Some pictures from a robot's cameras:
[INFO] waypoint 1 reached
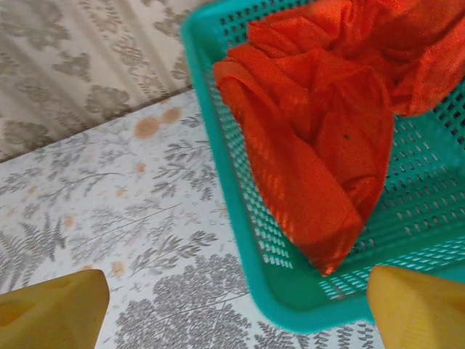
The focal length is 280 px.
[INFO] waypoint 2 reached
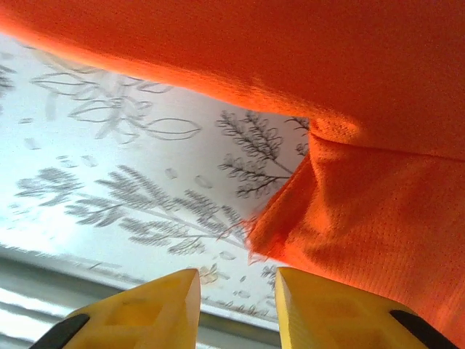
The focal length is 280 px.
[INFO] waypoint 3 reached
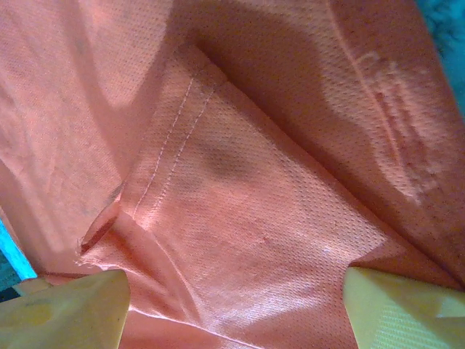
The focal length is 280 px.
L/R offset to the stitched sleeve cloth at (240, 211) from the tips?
1 millimeter to the right.

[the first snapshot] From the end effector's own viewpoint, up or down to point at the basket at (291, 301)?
Needs to go down.

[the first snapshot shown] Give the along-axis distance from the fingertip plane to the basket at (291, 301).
63 millimeters ahead.

